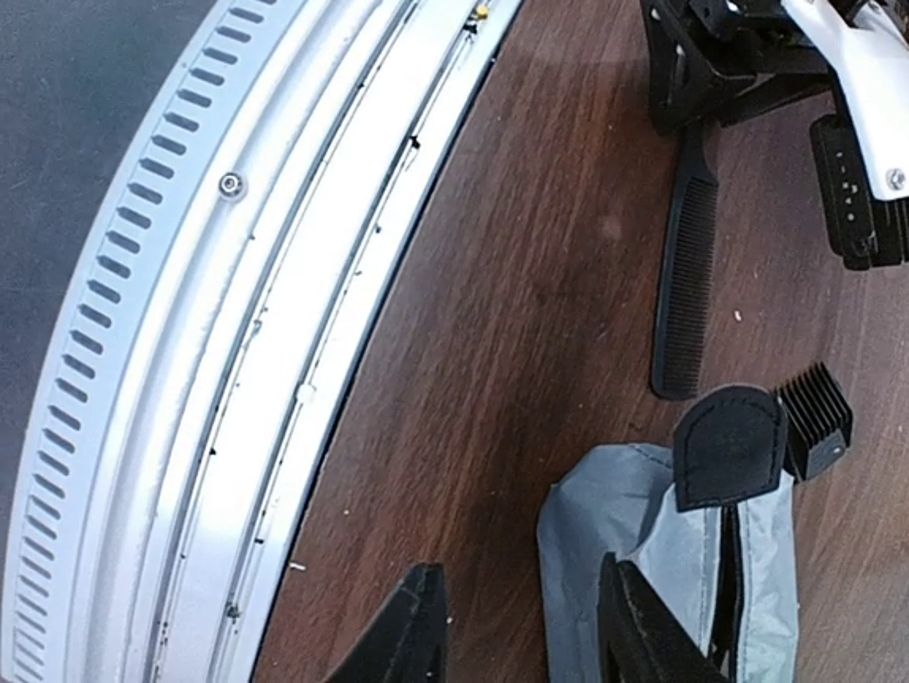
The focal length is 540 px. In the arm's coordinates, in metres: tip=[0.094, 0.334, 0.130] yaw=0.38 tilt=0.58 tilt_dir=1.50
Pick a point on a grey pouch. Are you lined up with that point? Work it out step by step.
Grey pouch: pixel (665, 557)
Going straight down, the gripper lands at: (439, 466)
Error right in the image ~ 0.049 m
Error up in the image ~ -0.012 m
Image right, in the arm's axes = (cos(yaw), sin(yaw)) = (cos(0.38), sin(0.38)) = (0.929, 0.371)
Image up, in the arm's axes = (-sin(yaw), cos(yaw)) = (-0.371, 0.929)
Move = error right * image right + error up * image up = 0.049 * (0.929, 0.371) + (-0.012) * (-0.371, 0.929) = (0.050, 0.007) m
Goal = tip + move = (0.094, 0.334) + (0.050, 0.007) = (0.144, 0.341) m
Distance to move = sqrt(0.050**2 + 0.007**2) = 0.050 m
Lined up (within 0.02 m)? 0.050 >= 0.02, so no
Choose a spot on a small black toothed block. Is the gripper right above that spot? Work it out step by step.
Small black toothed block: pixel (819, 398)
Going straight down, the gripper lands at: (439, 466)
Error right in the image ~ 0.194 m
Error up in the image ~ 0.017 m
Image right, in the arm's axes = (cos(yaw), sin(yaw)) = (cos(0.38), sin(0.38)) = (0.929, 0.371)
Image up, in the arm's axes = (-sin(yaw), cos(yaw)) = (-0.371, 0.929)
Move = error right * image right + error up * image up = 0.194 * (0.929, 0.371) + 0.017 * (-0.371, 0.929) = (0.174, 0.088) m
Goal = tip + move = (0.094, 0.334) + (0.174, 0.088) = (0.268, 0.422) m
Distance to move = sqrt(0.174**2 + 0.088**2) = 0.195 m
Lined up (within 0.02 m)? 0.195 >= 0.02, so no
